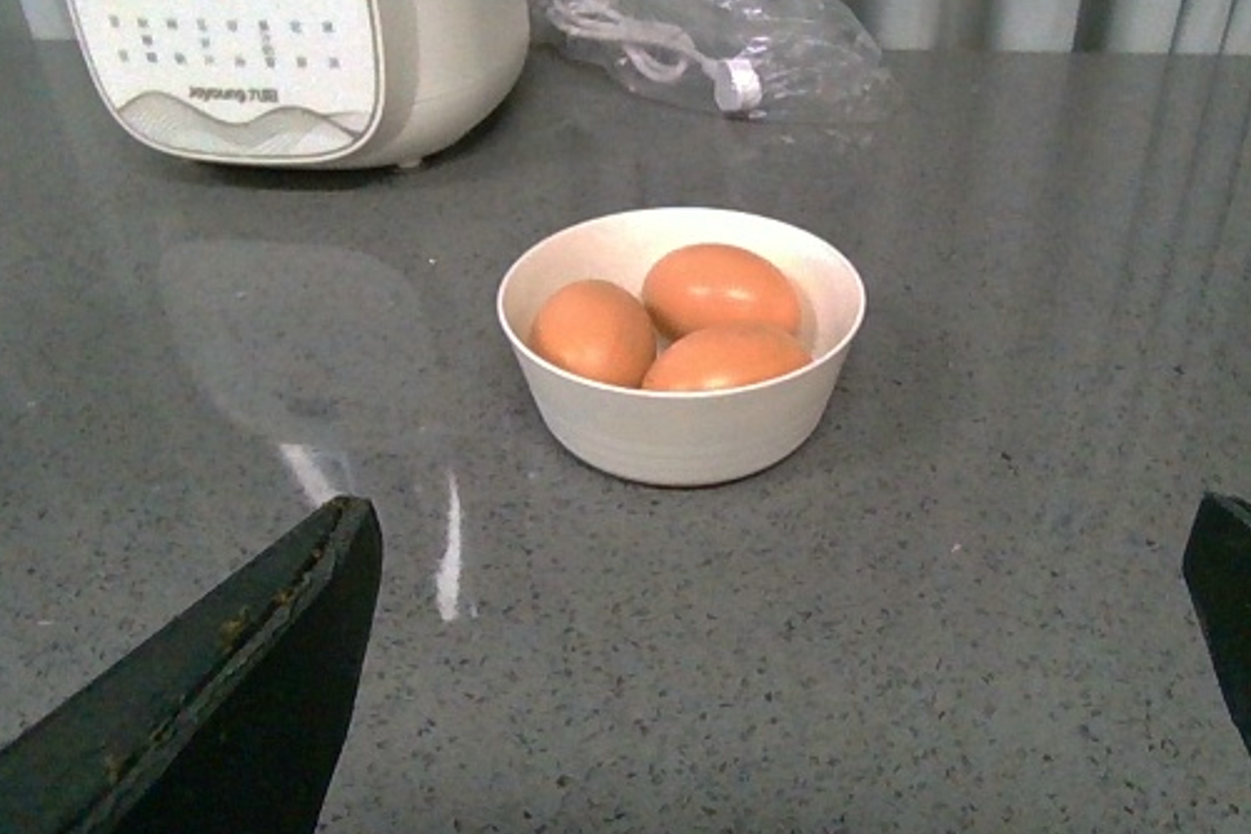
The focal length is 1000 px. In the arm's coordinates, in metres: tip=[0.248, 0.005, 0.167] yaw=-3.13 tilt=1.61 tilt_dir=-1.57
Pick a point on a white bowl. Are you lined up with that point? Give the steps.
White bowl: pixel (645, 438)
Where the gripper would land if lowered vertically: below the image
Gap right in the image ≈ -0.022 m
Gap up in the image ≈ 0.160 m
Image right, in the arm's axes = (cos(yaw), sin(yaw)) = (cos(-3.13), sin(-3.13)) = (-1.000, -0.012)
Image up, in the arm's axes = (-sin(yaw), cos(yaw)) = (0.012, -1.000)
Move = gap right * image right + gap up * image up = -0.022 * (-1.000, -0.012) + 0.160 * (0.012, -1.000) = (0.024, -0.160) m
Target = tip + move = (0.248, 0.005) + (0.024, -0.160) = (0.272, -0.155) m
Distance to move = sqrt(0.024^2 + (-0.160)^2) = 0.162 m
Lined up (within 0.02 m)? 0.162 >= 0.02, so no
